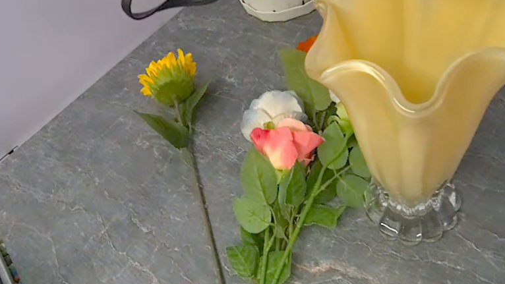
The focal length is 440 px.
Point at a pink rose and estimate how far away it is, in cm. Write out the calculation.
Pixel: (287, 143)
Endpoints: (261, 152), (317, 134)
Apparent size = √((317 - 261)² + (152 - 134)²) = 59 px
Physical size ≈ 6.2 cm
Depth = focal length × physical size / apparent size = 440 × 6.2 / 59 = 46.2 cm
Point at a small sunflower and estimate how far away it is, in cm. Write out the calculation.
Pixel: (169, 74)
Endpoints: (143, 94), (196, 66)
Apparent size = √((196 - 143)² + (94 - 66)²) = 60 px
Physical size ≈ 8.5 cm
Depth = focal length × physical size / apparent size = 440 × 8.5 / 60 = 62.3 cm
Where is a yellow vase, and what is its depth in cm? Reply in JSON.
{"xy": [428, 36], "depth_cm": 31.9}
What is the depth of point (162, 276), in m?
0.505
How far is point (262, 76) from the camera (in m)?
0.635
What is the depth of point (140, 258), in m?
0.527
